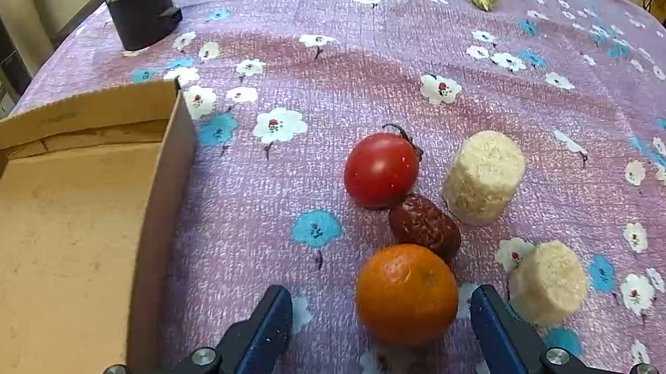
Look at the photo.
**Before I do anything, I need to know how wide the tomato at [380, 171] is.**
0.034 m

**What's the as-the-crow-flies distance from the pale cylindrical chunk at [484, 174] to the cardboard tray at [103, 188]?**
0.189 m

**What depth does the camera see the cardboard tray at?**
0.130 m

